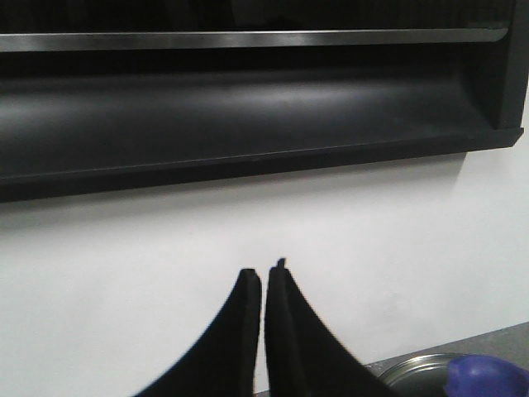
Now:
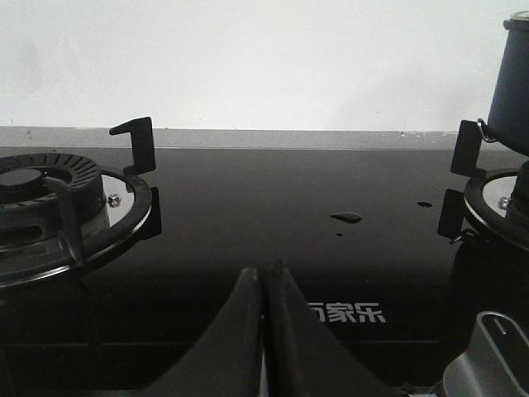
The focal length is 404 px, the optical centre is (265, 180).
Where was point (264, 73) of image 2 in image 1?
[128, 366]
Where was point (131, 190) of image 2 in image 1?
out of view
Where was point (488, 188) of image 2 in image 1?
out of view
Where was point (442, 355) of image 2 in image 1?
out of view
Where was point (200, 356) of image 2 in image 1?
on the gripper
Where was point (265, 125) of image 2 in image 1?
out of view
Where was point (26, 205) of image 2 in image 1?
out of view
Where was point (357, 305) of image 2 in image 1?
out of view
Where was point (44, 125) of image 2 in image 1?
out of view
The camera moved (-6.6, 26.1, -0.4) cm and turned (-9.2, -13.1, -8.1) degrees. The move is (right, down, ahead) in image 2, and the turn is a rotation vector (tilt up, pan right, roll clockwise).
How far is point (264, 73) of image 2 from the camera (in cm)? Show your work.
Same point in image 1: (128, 366)
Lens distortion: small
Without the rotation = (128, 366) rotated by (9.2, 13.1, 8.1) degrees = (212, 272)
Shift in y = 272 − 73 = 199 px
Pixels from centre = 272 − 180 = 92 px
Depth = (focal length × move down − pixels from centre × move ahead) / shift = (404 × 26.1 − 92 × (-0.4)) / 199 = (10544.4 − (-36.8)) / 199 = 10581.2 / 199 = 53.2 cm
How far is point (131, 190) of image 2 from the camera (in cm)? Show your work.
Same point in image 1: out of view, so can't triangulate
Depth by eye ≈ 35.1 cm
